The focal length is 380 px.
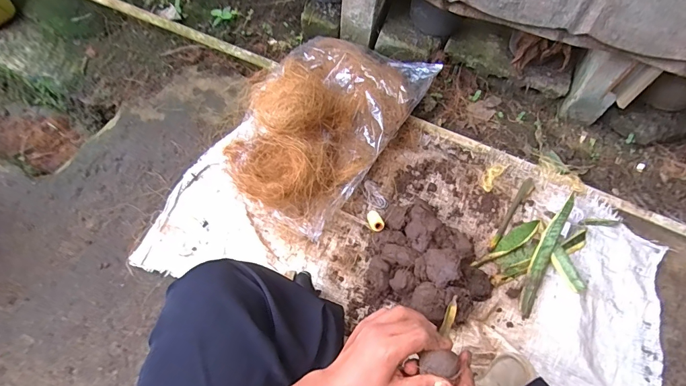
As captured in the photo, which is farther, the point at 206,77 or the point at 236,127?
the point at 206,77

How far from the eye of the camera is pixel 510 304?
70.0cm

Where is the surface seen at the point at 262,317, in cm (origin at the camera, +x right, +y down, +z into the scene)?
(-9.4, 14.6, 44.7)

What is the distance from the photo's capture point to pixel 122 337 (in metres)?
0.65

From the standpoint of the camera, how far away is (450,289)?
640mm

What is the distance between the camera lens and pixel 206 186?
77.5 cm

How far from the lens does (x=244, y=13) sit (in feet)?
3.31

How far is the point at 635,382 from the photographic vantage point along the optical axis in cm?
66.1

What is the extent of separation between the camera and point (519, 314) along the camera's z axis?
2.283 feet

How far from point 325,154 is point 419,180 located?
0.698ft

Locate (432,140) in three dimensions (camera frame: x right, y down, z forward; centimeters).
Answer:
(19.8, -11.7, 84.6)

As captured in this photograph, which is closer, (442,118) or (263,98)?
(263,98)

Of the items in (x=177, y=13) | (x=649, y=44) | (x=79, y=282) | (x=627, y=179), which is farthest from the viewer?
(x=177, y=13)

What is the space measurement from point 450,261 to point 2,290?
2.536ft

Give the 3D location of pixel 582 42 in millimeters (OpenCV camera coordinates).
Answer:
(393, -247, 629)

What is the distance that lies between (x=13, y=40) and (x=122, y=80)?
0.31 metres

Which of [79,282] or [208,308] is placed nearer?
[208,308]

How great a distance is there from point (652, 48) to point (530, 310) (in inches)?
18.48

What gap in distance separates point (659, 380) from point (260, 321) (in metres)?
0.70

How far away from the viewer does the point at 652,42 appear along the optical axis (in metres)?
0.58

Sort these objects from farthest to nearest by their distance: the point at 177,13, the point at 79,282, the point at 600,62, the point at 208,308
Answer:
1. the point at 177,13
2. the point at 600,62
3. the point at 79,282
4. the point at 208,308

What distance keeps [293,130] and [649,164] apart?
778mm

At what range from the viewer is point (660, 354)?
2.230ft
